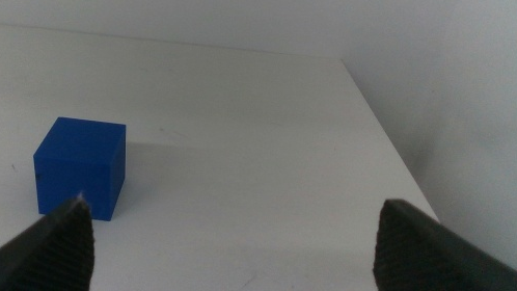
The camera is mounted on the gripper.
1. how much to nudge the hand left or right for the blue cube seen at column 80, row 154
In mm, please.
Left by 97 mm.
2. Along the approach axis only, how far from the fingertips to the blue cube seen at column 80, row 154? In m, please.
About 0.186 m.
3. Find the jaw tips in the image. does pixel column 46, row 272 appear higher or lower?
Lower.
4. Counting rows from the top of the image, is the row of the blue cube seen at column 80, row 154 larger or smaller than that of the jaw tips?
Smaller.
